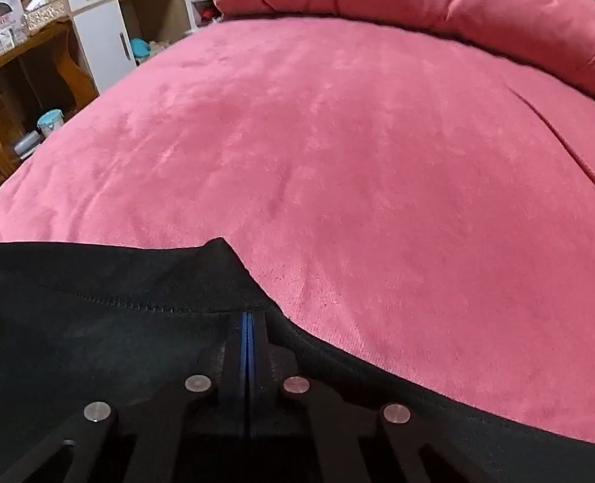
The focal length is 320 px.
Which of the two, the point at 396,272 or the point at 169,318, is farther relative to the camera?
the point at 396,272

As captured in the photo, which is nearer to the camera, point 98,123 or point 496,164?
point 496,164

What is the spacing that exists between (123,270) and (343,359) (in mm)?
102

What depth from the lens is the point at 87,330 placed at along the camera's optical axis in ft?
0.360

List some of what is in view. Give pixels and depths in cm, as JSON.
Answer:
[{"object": "pants", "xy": [82, 331], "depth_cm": 10.9}]

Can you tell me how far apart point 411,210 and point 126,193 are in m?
0.165

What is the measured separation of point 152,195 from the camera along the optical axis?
0.571 ft

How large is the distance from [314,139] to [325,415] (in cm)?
17.1

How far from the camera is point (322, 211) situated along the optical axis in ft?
0.526

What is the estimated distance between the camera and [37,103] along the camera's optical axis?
1046mm

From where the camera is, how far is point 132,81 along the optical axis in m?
0.338

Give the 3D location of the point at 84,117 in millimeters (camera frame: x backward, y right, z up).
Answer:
(-283, -235, 141)

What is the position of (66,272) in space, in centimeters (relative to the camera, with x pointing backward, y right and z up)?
(-12.7, -11.2, -1.6)

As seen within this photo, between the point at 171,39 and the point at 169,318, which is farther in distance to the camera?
the point at 171,39

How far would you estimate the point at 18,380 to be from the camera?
0.297 ft

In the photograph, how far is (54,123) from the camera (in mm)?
877

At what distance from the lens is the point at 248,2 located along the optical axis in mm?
463

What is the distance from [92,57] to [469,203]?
1.470 m
